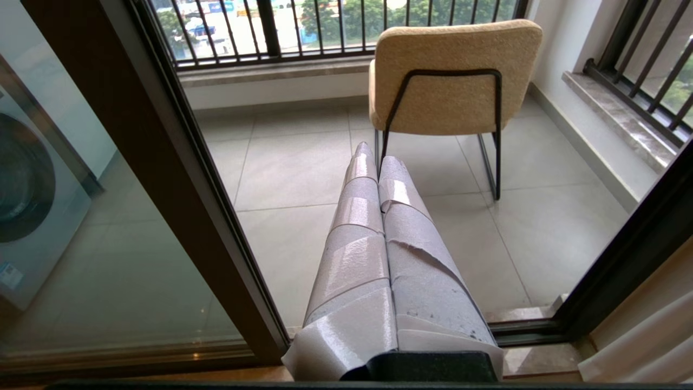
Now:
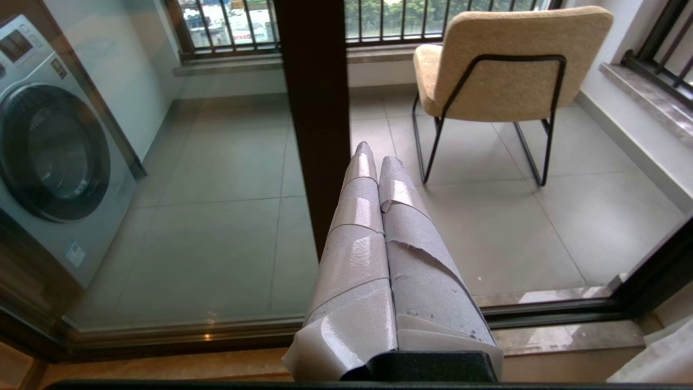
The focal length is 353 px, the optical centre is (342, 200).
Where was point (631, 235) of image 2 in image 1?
[583, 251]
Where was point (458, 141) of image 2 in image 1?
[418, 153]
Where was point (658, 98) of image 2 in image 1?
[616, 108]
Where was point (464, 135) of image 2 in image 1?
[425, 147]
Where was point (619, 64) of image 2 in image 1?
[581, 72]
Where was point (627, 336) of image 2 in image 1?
[564, 360]
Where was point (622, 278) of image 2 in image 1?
[563, 298]
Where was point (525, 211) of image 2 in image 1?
[477, 226]
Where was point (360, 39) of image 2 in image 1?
[322, 51]
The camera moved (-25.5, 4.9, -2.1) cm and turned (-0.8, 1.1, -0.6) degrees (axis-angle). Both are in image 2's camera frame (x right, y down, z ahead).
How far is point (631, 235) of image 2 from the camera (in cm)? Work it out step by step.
In image 1: (583, 251)
Lens distortion: too large to triangulate
Depth ≈ 140.2 cm
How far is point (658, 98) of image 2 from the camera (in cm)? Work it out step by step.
In image 1: (616, 108)
Lens distortion: too large to triangulate
Depth ≈ 158.1 cm
